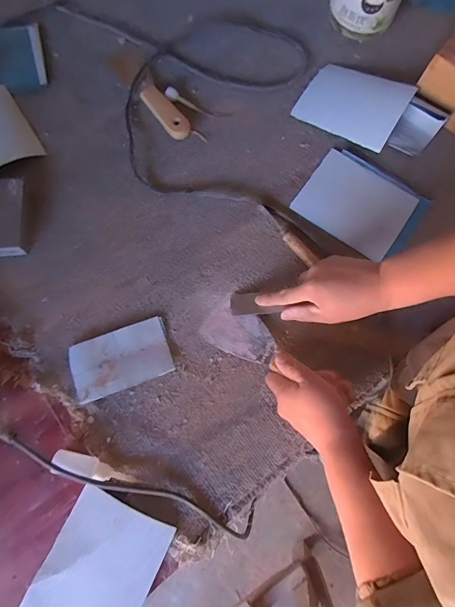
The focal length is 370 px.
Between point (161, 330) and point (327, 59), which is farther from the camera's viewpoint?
point (327, 59)

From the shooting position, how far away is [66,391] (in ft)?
1.411

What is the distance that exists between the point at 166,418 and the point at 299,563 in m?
0.768

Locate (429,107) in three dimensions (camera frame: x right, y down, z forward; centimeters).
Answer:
(28.3, -27.3, 52.1)

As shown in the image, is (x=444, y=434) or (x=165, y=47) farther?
(x=165, y=47)

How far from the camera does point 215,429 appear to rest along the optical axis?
0.428 metres

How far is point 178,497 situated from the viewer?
1.320ft

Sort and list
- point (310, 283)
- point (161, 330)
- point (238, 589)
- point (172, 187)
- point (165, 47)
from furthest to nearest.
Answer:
point (238, 589), point (165, 47), point (172, 187), point (161, 330), point (310, 283)

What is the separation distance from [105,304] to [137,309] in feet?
0.129

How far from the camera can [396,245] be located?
0.491 meters

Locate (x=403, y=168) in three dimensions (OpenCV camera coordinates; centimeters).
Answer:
(24.8, -18.9, 52.3)

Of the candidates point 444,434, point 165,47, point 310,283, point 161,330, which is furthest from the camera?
point 165,47

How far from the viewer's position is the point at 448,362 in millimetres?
267

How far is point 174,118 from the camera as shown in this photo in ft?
1.682

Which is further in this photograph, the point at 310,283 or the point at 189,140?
the point at 189,140

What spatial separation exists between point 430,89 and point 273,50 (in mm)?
234

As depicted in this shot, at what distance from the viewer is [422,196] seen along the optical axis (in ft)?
1.665

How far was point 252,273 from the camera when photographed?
1.566 ft

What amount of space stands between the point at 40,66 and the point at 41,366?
0.426 meters

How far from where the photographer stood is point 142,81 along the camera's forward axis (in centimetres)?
53.7

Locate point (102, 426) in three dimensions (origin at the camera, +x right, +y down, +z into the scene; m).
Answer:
(-0.143, 0.141, 0.425)

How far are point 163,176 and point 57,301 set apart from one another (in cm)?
21.4

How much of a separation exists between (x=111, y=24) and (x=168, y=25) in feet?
0.278
